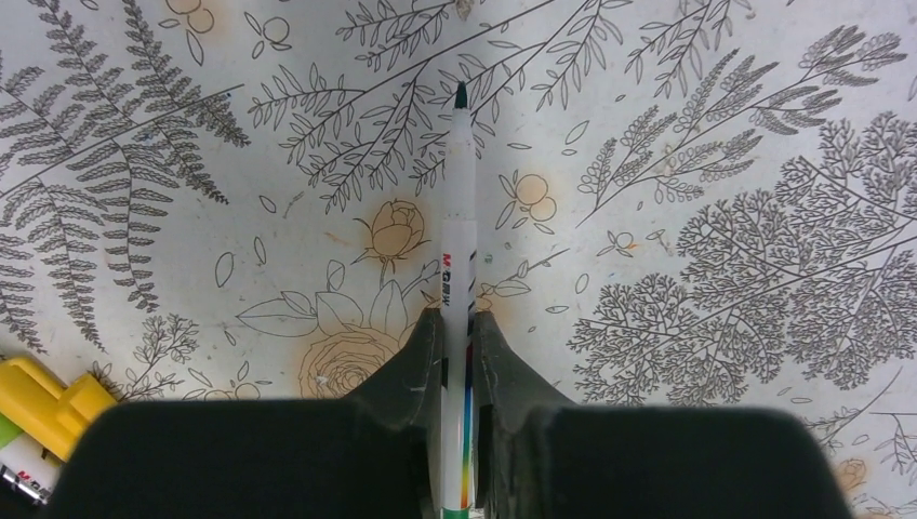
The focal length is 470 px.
Q: For the yellow cap, what's the left/right correction for the gripper?
[A] right by 131 mm
[B] left by 131 mm
A: B
Q: From the tips of the fingers, how far forward along the approach axis is the pen at [460, 227]?
A: 12 mm
